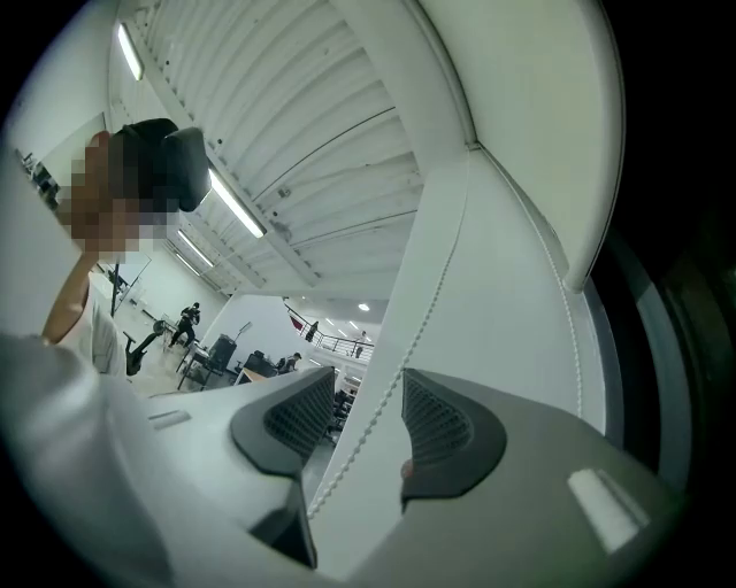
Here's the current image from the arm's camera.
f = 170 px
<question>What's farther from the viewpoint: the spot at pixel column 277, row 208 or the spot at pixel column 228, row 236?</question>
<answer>the spot at pixel column 228, row 236</answer>
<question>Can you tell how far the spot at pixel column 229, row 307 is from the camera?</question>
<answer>approx. 11.3 feet</answer>
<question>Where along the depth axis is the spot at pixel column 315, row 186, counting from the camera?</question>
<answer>approx. 4.1 feet</answer>
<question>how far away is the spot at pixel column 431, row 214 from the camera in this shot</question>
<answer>approx. 1.0 feet</answer>
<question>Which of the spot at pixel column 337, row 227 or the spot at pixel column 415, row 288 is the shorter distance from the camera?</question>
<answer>the spot at pixel column 415, row 288</answer>
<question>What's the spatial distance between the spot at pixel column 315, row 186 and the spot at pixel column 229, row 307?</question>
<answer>approx. 12.5 feet</answer>
